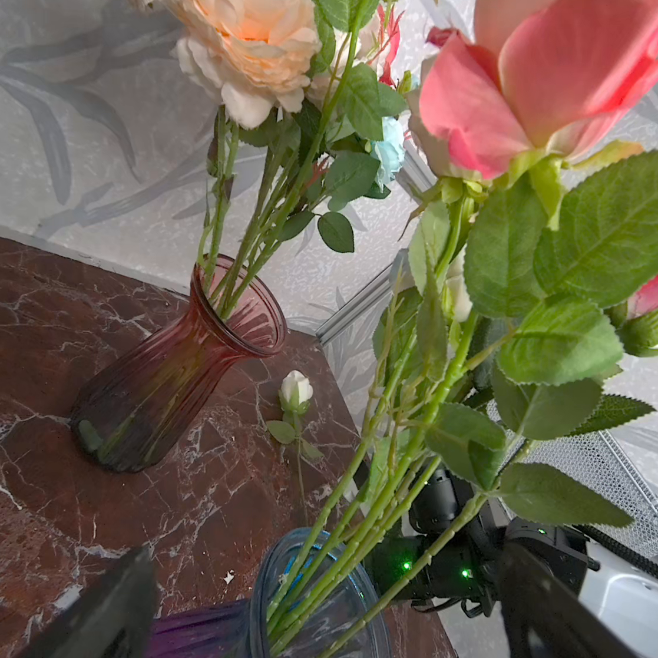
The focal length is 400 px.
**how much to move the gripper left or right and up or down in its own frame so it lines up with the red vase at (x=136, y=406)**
0.171 m left, 0.123 m down

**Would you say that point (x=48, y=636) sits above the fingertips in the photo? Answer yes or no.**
No

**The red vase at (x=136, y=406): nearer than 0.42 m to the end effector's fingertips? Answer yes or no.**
Yes

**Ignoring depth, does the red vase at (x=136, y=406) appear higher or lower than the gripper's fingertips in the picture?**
Higher

